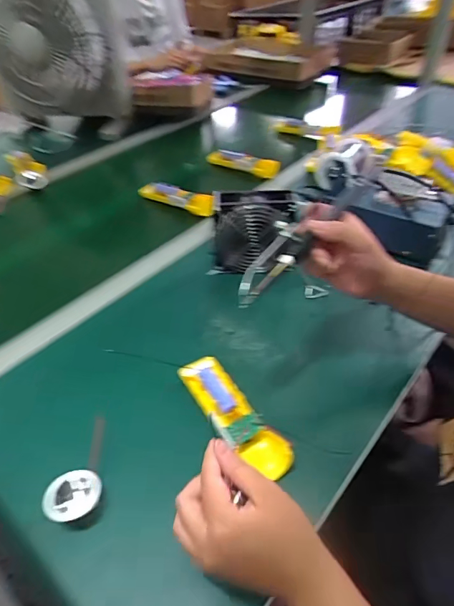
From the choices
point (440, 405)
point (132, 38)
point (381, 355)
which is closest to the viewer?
point (381, 355)

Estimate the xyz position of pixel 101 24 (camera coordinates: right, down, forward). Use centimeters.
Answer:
(-28.6, -63.3, 95.8)

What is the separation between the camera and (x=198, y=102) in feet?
3.658

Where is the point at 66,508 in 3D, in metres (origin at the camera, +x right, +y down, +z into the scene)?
(-0.146, 0.187, 0.383)

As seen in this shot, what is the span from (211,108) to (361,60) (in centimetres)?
53.4

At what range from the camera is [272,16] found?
55.09 inches

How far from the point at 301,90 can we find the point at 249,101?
0.511ft

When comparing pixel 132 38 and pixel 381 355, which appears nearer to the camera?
pixel 381 355

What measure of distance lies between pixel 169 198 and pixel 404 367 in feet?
1.696

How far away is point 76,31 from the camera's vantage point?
0.975m

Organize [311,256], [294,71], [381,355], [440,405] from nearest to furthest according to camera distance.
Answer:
1. [311,256]
2. [381,355]
3. [440,405]
4. [294,71]

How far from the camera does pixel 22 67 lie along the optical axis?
3.297ft

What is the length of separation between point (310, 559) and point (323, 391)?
222mm

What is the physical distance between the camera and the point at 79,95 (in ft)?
3.467

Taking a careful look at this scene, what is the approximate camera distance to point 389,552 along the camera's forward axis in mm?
444

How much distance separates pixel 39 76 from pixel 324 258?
0.966m

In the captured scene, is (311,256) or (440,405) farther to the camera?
(440,405)

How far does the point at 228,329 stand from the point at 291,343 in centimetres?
8.7

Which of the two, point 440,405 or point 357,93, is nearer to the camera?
point 440,405

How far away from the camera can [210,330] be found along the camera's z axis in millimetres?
567

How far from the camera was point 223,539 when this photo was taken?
0.949 ft

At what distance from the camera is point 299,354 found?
53.3 cm

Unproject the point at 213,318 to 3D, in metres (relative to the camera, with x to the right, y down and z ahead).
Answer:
(-0.019, 0.021, 0.583)
